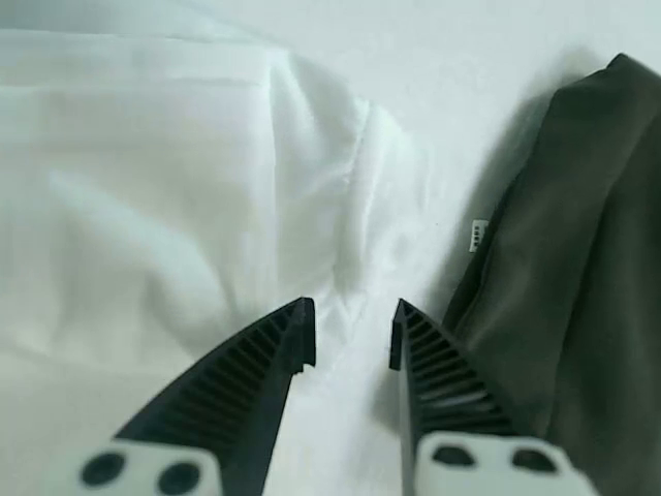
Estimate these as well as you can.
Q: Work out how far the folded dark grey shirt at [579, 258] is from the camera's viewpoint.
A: 16.7 cm.
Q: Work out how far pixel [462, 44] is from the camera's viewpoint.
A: 17.5 cm.
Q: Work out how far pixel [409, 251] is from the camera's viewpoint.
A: 17.1 cm.
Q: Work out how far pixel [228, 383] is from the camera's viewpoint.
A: 9.6 cm.
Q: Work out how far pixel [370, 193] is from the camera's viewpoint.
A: 16.7 cm.
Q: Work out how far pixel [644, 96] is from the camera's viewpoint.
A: 16.5 cm.
